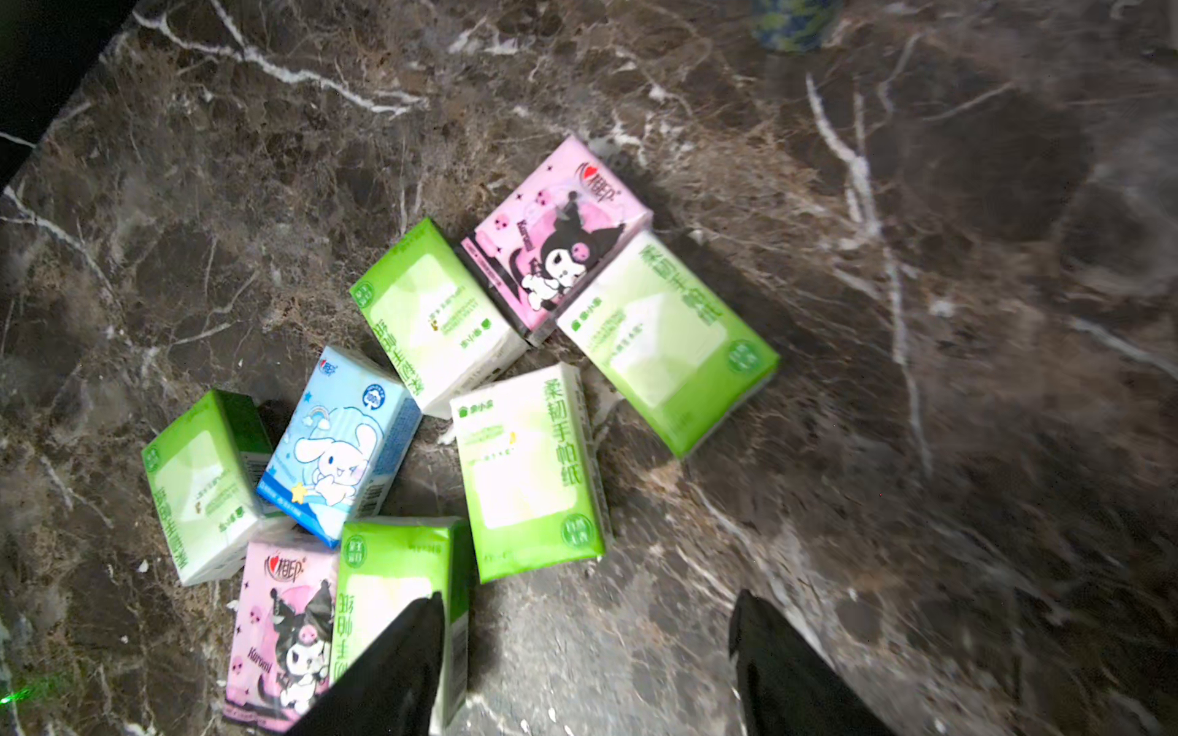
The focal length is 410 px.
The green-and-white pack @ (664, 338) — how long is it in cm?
about 7.1 cm
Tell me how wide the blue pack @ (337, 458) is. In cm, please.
about 5.3 cm
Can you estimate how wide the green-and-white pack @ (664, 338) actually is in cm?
about 4.9 cm
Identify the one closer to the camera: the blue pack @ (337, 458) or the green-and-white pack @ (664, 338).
the green-and-white pack
